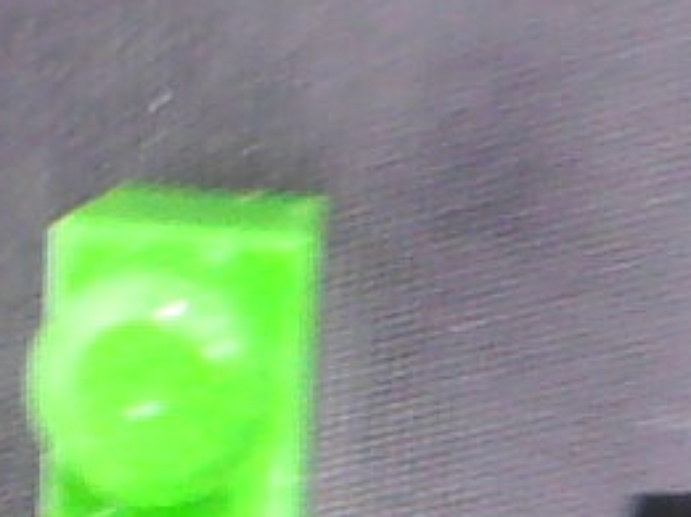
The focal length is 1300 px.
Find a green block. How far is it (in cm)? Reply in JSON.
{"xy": [168, 377], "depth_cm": 14.7}
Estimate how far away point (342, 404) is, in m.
0.196
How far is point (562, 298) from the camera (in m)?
0.190
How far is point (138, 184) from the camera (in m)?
0.194
